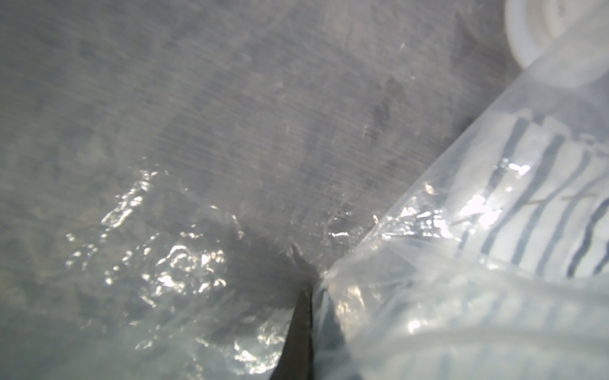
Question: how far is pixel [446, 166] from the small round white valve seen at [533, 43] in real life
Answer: 0.063 m.

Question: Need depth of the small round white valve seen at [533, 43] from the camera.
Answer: 0.093 m.

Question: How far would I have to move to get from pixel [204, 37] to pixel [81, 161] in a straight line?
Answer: 0.060 m.

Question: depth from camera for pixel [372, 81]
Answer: 0.086 m.

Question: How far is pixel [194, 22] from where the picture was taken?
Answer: 0.075 m.

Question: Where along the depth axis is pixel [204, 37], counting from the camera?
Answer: 0.076 m.

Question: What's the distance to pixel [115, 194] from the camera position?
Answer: 0.078 m.

